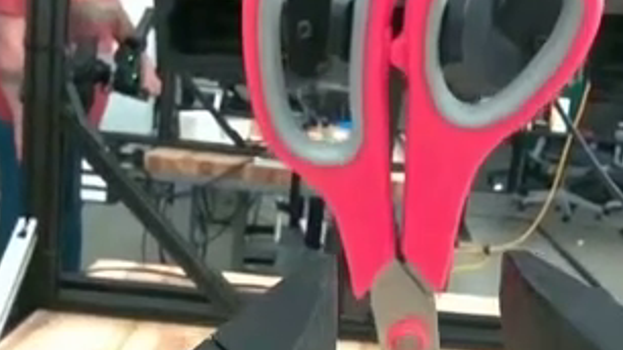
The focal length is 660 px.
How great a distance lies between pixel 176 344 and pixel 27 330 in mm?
158

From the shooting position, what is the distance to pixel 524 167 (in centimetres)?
484.6

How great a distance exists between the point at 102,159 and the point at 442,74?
26.49 inches

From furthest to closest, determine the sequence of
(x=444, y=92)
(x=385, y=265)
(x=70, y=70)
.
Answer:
(x=70, y=70) → (x=385, y=265) → (x=444, y=92)

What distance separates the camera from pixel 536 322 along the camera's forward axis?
8.8 centimetres

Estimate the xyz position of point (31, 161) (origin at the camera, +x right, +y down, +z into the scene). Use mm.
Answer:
(-302, -15, 751)

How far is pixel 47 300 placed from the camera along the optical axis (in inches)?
30.89

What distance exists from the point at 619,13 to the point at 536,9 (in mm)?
79

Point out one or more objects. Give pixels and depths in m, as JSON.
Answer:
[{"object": "red-handled scissors", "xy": [414, 80], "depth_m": 0.134}]

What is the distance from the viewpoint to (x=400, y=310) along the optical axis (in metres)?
0.163

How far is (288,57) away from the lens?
0.483 feet

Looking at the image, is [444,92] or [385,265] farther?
[385,265]

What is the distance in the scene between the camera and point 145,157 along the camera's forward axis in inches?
72.20

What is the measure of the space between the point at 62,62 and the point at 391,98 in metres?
0.664

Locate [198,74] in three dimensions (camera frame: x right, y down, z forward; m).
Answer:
(-0.039, -0.035, 0.237)

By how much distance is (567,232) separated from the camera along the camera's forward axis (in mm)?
4615

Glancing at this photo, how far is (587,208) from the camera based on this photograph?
16.331ft

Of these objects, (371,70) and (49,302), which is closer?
(371,70)
